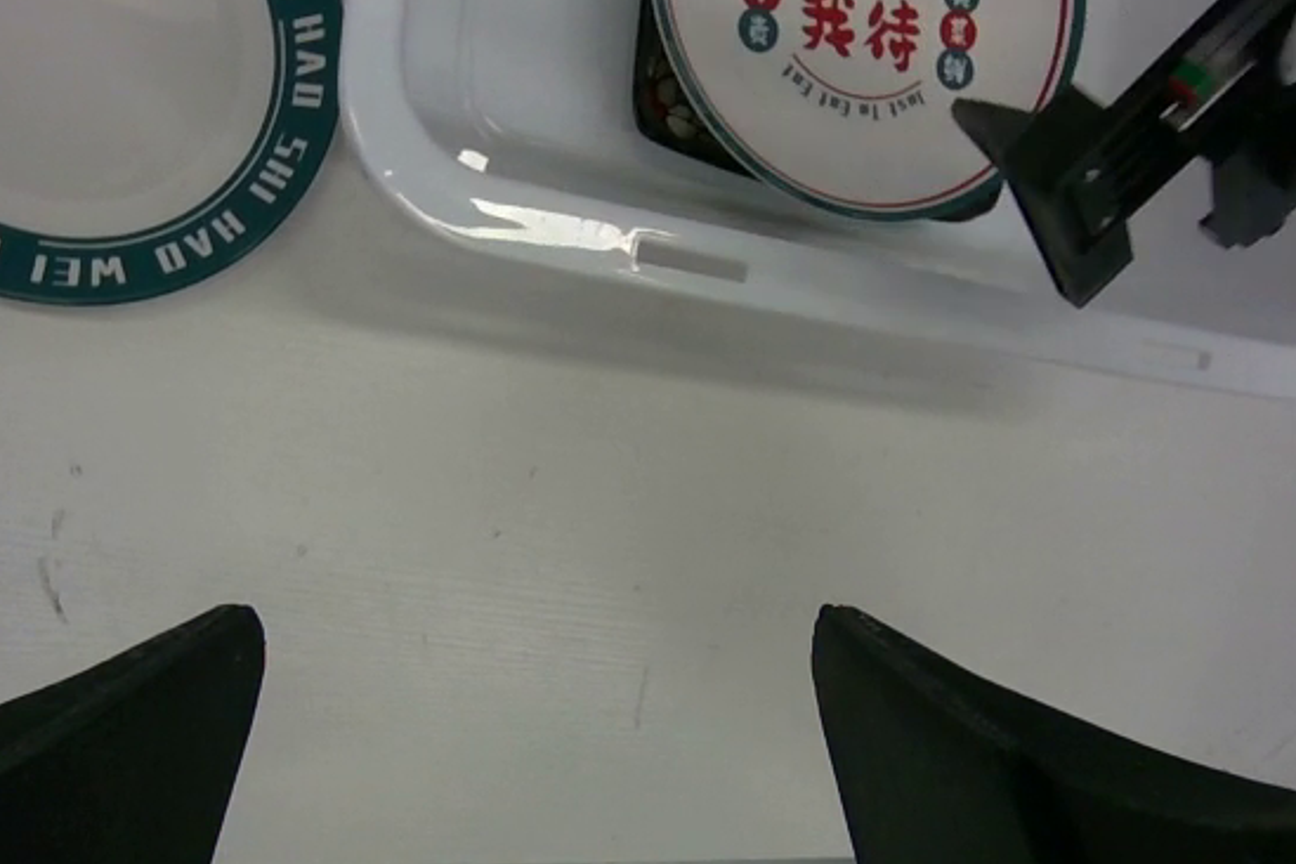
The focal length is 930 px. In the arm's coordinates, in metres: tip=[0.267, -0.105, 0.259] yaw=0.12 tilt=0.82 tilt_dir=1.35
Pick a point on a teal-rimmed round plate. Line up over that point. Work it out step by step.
Teal-rimmed round plate: pixel (46, 109)
Where the gripper would land: (351, 489)
Error right in the picture: about -0.106 m
Error up in the picture: about 0.144 m
Picture right, in the arm's axes = (cos(yaw), sin(yaw)) = (cos(0.12), sin(0.12)) = (0.993, 0.120)
Picture up, in the arm's axes = (-sin(yaw), cos(yaw)) = (-0.120, 0.993)
Move = error right * picture right + error up * picture up = -0.106 * (0.993, 0.120) + 0.144 * (-0.120, 0.993) = (-0.123, 0.130) m
Target = tip + move = (0.267, -0.105) + (-0.123, 0.130) = (0.144, 0.025) m
Length of the move = sqrt((-0.123)^2 + 0.130^2) = 0.179 m
Lined up already (within 0.02 m)? 0.179 >= 0.02, so no
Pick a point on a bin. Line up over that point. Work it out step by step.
Bin: pixel (518, 208)
Where the gripper would land: (351, 489)
Error right in the picture: about 0.032 m
Error up in the picture: about 0.090 m
Picture right, in the arm's axes = (cos(yaw), sin(yaw)) = (cos(0.12), sin(0.12)) = (0.993, 0.120)
Picture up, in the arm's axes = (-sin(yaw), cos(yaw)) = (-0.120, 0.993)
Move = error right * picture right + error up * picture up = 0.032 * (0.993, 0.120) + 0.090 * (-0.120, 0.993) = (0.021, 0.093) m
Target = tip + move = (0.267, -0.105) + (0.021, 0.093) = (0.288, -0.012) m
Length of the move = sqrt(0.021^2 + 0.093^2) = 0.095 m
Lined up already (within 0.02 m)? 0.095 >= 0.02, so no
